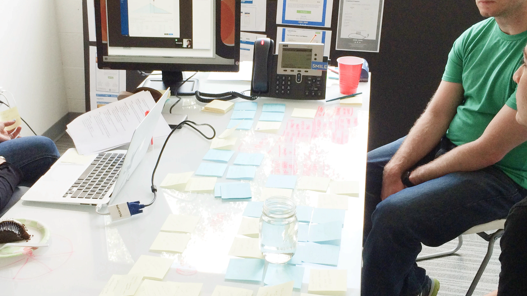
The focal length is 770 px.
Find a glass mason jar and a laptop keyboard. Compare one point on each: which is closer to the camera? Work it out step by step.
Glass mason jar: at (278, 229), depth ~ 149.2 cm
Laptop keyboard: at (97, 176), depth ~ 181.0 cm
Compare the depths: 149.2 < 181.0
Closer: glass mason jar
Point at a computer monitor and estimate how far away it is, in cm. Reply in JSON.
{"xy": [168, 23], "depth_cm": 227.5}
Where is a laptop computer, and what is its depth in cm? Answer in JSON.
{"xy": [96, 169], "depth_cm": 185.1}
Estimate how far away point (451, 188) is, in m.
2.023
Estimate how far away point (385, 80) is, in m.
3.043
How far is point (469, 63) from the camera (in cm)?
217.4
